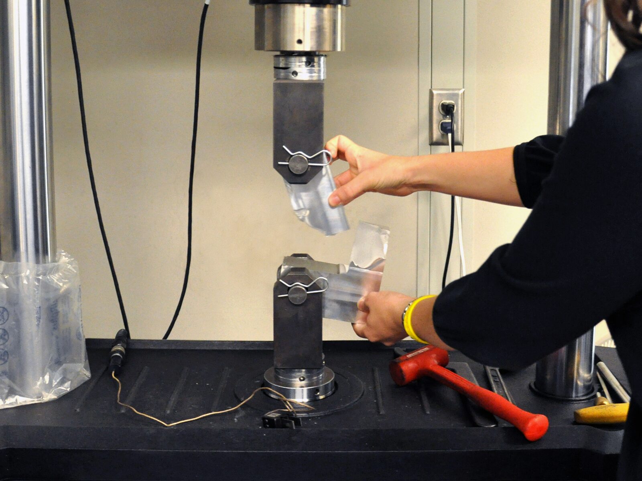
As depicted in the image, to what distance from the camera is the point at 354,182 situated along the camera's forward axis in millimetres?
942

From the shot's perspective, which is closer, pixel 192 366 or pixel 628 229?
pixel 628 229

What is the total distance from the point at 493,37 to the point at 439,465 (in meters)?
0.93

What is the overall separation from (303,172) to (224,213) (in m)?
0.63

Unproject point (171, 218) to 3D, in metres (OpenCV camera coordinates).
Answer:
(-0.32, -0.05, 1.49)

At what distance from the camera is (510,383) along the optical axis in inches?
39.7

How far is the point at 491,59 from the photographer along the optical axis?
4.68 ft

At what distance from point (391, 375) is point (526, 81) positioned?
0.75 m

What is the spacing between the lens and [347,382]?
1.00 metres

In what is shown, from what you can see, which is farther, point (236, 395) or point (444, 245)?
point (444, 245)

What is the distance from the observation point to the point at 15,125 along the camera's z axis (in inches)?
36.4

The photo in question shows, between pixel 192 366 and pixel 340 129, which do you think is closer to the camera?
pixel 192 366

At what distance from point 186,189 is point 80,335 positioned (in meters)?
0.55

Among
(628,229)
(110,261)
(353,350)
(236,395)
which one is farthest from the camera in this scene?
(110,261)

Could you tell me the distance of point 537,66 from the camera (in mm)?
1434

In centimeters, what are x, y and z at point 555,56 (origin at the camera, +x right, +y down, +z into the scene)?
(31, -24, 92)

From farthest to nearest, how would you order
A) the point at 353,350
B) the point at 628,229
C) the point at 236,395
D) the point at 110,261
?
the point at 110,261
the point at 353,350
the point at 236,395
the point at 628,229

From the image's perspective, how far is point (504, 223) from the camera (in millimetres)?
1512

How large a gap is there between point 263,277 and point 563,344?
3.14ft

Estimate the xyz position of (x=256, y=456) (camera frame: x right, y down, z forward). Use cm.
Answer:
(-7, 25, 80)

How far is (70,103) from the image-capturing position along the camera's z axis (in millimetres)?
1428

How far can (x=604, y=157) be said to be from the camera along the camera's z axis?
0.53 meters

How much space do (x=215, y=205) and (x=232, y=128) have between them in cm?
17
